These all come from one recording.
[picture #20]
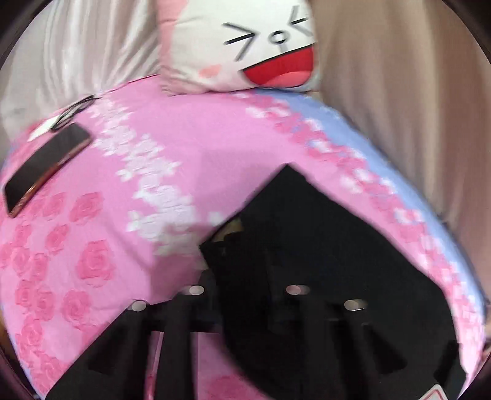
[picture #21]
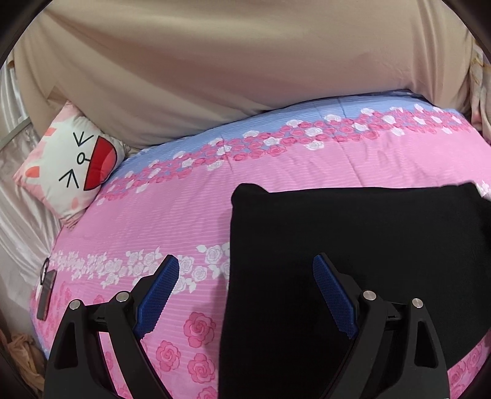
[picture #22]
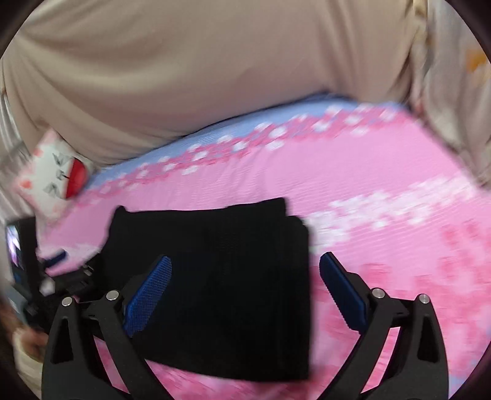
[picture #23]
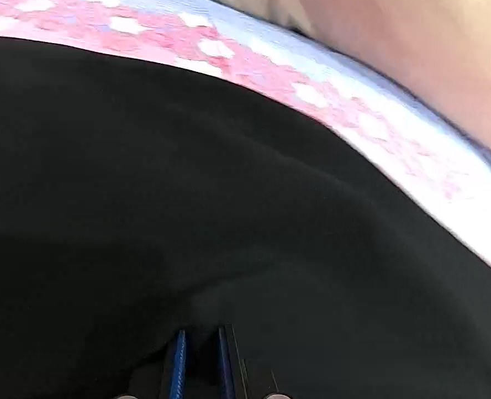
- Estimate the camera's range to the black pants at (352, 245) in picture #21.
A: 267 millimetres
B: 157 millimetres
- B
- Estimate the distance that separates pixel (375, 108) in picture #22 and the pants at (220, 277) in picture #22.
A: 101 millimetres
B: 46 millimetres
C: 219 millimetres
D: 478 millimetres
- D
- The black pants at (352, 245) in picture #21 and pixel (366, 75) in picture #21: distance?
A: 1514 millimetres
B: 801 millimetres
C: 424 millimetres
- C
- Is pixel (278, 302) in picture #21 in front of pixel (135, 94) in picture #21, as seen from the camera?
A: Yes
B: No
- A
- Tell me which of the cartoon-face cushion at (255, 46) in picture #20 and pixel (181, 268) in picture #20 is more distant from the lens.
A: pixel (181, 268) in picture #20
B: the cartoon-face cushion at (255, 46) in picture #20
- B
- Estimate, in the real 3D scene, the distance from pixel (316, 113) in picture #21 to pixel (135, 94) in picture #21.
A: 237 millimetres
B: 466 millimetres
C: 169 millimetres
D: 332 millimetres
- B
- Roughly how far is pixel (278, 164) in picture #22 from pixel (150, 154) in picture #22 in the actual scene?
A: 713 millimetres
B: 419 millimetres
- B
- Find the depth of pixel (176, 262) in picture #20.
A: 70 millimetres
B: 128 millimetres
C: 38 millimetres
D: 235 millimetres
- B
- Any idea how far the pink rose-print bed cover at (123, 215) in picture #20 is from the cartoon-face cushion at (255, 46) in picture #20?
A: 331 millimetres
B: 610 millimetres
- A
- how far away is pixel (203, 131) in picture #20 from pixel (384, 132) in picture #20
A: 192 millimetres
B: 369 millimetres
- B
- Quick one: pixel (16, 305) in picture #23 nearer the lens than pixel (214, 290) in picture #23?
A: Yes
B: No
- A
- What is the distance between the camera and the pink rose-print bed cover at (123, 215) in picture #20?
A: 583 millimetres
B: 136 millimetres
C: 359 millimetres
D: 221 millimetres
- B
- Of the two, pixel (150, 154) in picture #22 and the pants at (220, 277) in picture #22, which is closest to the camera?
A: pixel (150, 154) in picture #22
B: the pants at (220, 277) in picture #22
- B
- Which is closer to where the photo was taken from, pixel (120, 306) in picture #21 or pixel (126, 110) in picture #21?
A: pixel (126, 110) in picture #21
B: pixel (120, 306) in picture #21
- B
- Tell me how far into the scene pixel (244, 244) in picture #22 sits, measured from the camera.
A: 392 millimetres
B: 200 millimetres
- B
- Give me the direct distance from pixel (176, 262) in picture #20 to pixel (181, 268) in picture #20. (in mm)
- 6 millimetres
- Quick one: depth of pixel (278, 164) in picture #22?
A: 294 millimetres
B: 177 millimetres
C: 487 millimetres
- A
